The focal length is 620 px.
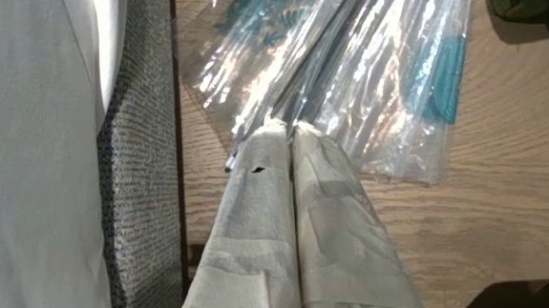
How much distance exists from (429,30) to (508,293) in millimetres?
284

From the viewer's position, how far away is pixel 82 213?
26.8 centimetres

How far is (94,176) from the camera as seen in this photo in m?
0.285

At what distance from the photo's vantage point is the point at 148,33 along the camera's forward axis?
419 mm

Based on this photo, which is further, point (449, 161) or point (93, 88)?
point (449, 161)

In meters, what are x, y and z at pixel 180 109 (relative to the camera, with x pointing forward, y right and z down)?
(0.630, -0.098, -0.046)

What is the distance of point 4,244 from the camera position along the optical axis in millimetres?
187

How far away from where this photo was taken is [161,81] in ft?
1.522

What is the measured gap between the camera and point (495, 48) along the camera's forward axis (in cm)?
65.6

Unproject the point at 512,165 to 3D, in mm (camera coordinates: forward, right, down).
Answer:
(655, 242, 12)

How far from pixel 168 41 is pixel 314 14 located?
6.06 inches

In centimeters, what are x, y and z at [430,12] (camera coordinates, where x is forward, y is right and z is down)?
(60.6, 14.6, -13.5)

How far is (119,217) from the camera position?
0.327m

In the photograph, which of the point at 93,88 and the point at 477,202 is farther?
the point at 477,202

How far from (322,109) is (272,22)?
9.7 centimetres

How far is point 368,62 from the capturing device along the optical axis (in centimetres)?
61.3

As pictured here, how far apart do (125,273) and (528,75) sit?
0.492m

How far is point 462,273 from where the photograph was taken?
0.653m

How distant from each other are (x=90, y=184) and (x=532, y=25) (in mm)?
535

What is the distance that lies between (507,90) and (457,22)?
101mm
